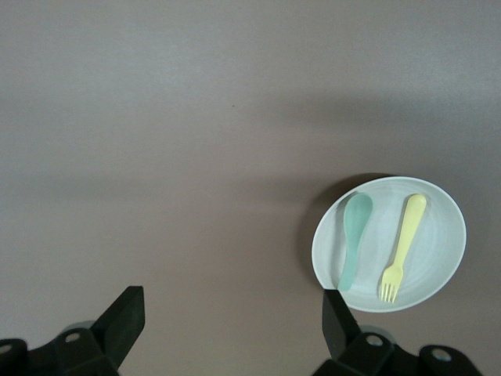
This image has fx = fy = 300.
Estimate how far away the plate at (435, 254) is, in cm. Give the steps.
True size ≈ 20.3 cm
Opposite edges: (314, 269), (463, 219)
Size in the image = √((463 - 314)² + (269 - 219)²) = 157 px
Distance from the camera = focal length · true size / size in the image = 300 · 20.3 / 157 = 38.8 cm
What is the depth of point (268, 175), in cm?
39.4
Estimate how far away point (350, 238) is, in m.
0.409
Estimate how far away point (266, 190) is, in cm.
40.0
